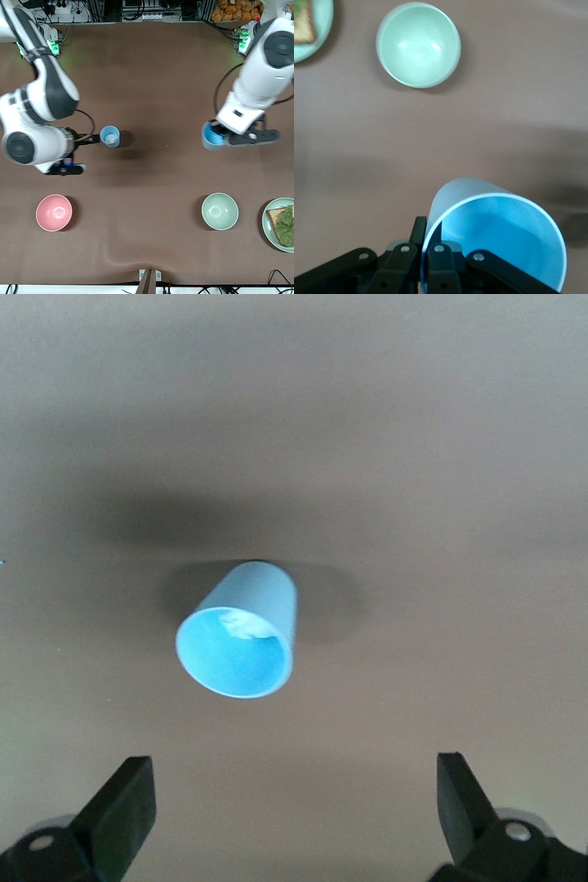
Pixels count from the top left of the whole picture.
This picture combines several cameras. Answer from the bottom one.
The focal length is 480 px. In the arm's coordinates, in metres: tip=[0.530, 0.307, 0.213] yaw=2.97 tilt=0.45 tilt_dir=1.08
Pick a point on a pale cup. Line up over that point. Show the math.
Pale cup: pixel (241, 630)
Spot straight below the gripper: (354, 516)
Error right in the image ~ -0.081 m
Error up in the image ~ -0.081 m
Image right, in the arm's axes = (cos(yaw), sin(yaw)) = (cos(2.97), sin(2.97)) = (-0.985, 0.171)
Image up, in the arm's axes = (-sin(yaw), cos(yaw)) = (-0.171, -0.985)
Move = error right * image right + error up * image up = -0.081 * (-0.985, 0.171) + (-0.081) * (-0.171, -0.985) = (0.094, 0.066) m
Goal = tip + move = (0.530, 0.307) + (0.094, 0.066) = (0.624, 0.373) m
Distance to move = sqrt(0.094**2 + 0.066**2) = 0.115 m
Lined up already (within 0.02 m)? 0.115 >= 0.02, so no
